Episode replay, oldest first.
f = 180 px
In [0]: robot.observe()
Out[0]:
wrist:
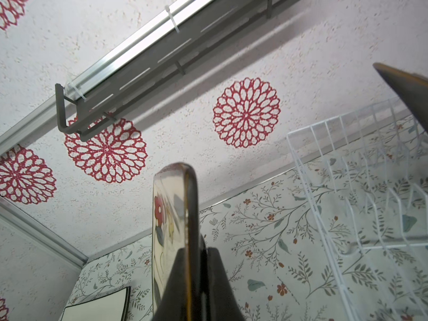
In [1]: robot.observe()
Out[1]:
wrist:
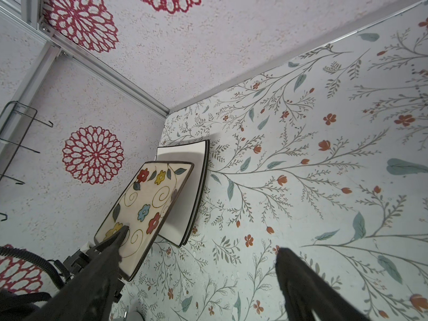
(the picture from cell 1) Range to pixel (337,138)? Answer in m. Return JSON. {"result_m": 0.267}
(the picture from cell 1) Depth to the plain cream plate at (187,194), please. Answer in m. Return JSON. {"result_m": 0.383}
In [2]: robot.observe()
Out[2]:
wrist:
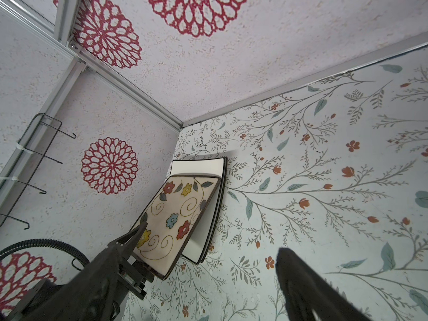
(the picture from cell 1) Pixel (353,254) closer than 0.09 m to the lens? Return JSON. {"result": false}
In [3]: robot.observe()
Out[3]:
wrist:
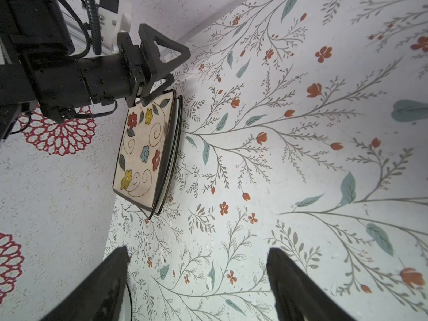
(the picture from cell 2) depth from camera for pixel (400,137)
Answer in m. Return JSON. {"result_m": 0.261}
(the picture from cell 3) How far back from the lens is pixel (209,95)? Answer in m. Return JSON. {"result_m": 0.322}
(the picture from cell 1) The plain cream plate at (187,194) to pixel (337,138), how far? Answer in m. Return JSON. {"result_m": 0.275}
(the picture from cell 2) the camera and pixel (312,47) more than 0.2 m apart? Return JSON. {"result": true}
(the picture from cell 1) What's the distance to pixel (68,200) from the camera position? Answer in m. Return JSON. {"result_m": 0.473}
